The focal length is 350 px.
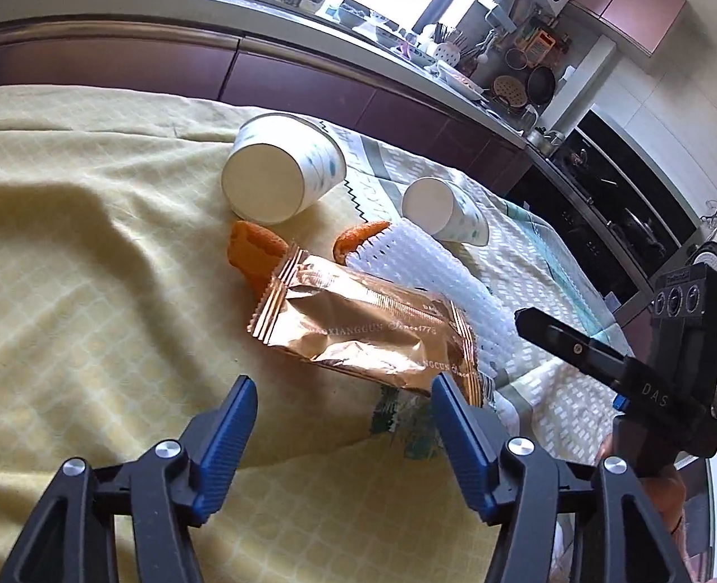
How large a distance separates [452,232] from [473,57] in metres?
1.62

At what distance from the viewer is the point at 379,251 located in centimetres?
19.5

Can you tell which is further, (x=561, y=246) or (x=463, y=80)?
(x=463, y=80)

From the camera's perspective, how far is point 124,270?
0.13 metres

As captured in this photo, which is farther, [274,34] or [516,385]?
[274,34]

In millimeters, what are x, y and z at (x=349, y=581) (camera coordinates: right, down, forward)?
(-2, 113, 101)

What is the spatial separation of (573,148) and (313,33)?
1.71 m

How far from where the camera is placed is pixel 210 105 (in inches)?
10.36

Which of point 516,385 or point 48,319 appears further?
point 516,385

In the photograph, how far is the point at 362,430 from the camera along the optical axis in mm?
151

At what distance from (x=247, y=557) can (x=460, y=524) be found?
0.11 meters

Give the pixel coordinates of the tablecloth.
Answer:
(31, 266)

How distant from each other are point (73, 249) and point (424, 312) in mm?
173

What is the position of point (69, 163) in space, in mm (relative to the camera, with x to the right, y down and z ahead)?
(-174, -78, 144)

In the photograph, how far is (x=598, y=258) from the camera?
4.156 ft

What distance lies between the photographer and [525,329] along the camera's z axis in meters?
0.17

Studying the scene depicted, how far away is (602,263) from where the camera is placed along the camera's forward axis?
125.9 centimetres

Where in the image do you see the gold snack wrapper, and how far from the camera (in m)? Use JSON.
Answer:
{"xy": [362, 330], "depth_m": 0.140}

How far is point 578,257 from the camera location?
133.5cm
